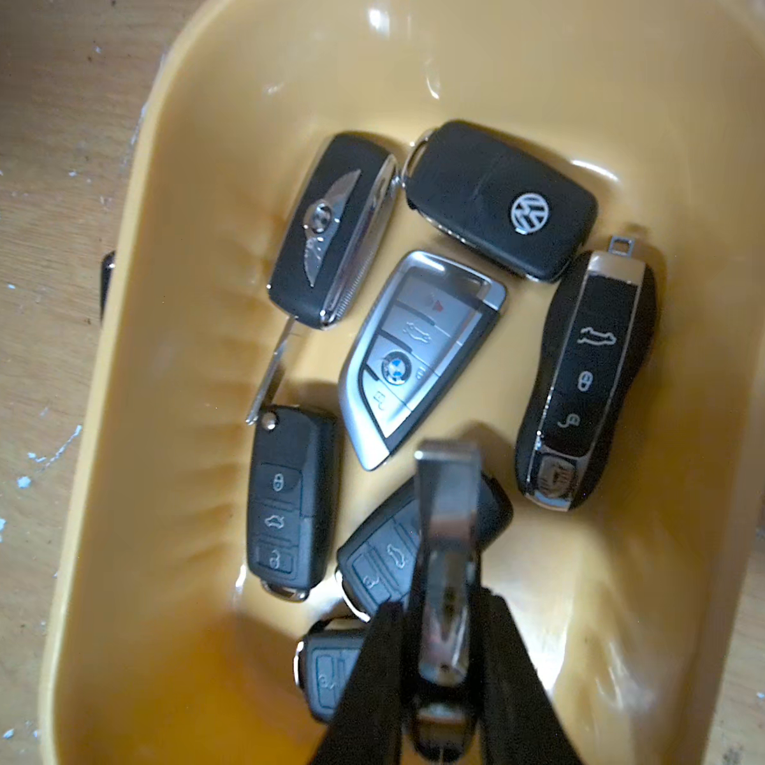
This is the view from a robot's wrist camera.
In a left-right mirrored copy of the photo, which side of the car key at 604,304 is the black VW key at 294,463 on, left or right?
[A] left [B] right
-> B
Would pushing the black VW key at 294,463 to the left, as seen from the camera, move it toward the car key at 604,304?
[A] no [B] yes
-> A
